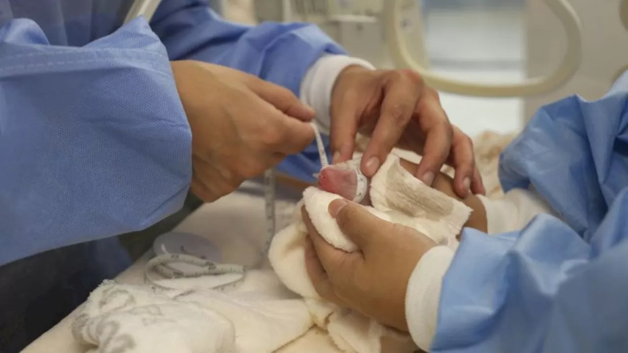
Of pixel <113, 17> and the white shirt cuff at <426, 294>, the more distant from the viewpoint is pixel <113, 17>.
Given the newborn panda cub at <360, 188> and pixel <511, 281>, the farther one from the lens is the newborn panda cub at <360, 188>.
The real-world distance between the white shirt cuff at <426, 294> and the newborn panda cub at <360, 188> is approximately 16.4 centimetres.
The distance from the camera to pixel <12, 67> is 75.7 centimetres.
